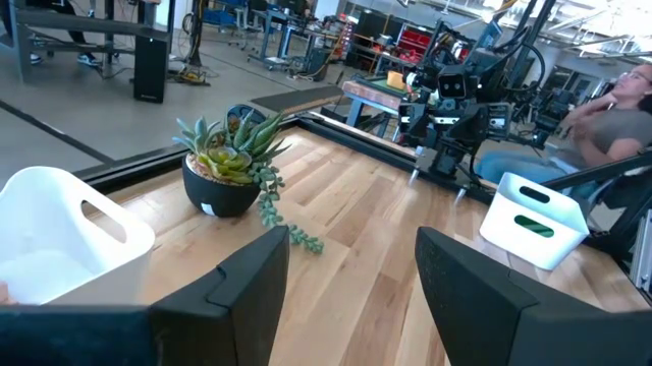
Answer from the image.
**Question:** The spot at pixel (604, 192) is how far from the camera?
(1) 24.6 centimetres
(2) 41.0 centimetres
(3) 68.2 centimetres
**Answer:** 3

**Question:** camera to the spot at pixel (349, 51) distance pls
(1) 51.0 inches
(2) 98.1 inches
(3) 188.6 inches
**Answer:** 3

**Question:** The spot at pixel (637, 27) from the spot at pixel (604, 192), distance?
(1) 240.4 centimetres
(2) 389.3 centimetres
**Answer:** 2

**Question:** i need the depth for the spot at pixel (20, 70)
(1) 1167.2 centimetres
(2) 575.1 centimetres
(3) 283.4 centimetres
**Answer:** 3

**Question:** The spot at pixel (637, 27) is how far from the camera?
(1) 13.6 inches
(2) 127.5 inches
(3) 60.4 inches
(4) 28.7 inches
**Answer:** 2

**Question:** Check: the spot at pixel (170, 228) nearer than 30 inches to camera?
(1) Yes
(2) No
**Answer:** 1

